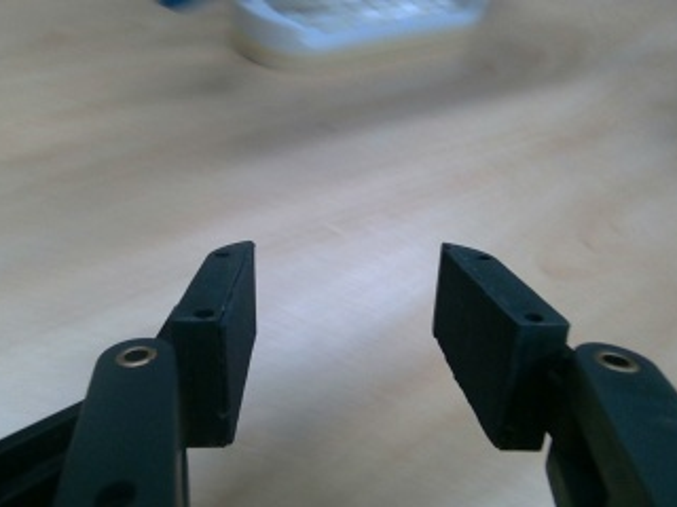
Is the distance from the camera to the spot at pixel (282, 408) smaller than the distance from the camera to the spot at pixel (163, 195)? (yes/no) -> yes
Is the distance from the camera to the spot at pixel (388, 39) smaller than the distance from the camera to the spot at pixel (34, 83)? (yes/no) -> no
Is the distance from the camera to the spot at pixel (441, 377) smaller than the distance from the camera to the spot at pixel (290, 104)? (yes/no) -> yes
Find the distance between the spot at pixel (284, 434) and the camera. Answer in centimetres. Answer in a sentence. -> It's 13 cm away.
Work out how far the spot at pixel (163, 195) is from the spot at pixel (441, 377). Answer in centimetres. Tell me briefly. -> About 12 cm, straight-line.
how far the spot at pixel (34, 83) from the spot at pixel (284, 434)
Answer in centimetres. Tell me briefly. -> 19 cm or so.
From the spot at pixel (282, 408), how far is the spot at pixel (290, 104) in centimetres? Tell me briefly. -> Around 15 cm, point to point.
